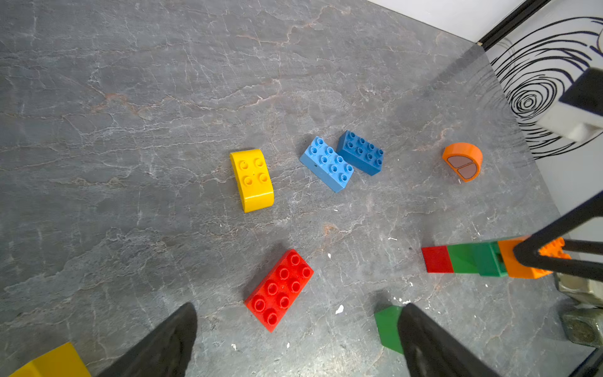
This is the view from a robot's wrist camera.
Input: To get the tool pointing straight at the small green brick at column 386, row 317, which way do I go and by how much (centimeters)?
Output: right by 9.5 centimeters and down by 13.1 centimeters
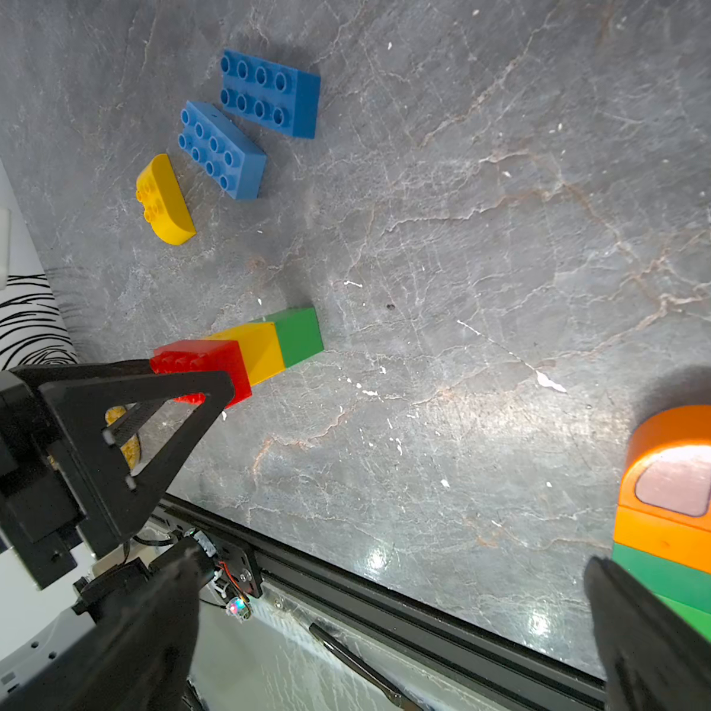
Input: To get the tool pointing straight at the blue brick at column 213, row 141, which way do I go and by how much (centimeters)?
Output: left by 12.4 centimeters and up by 8.8 centimeters
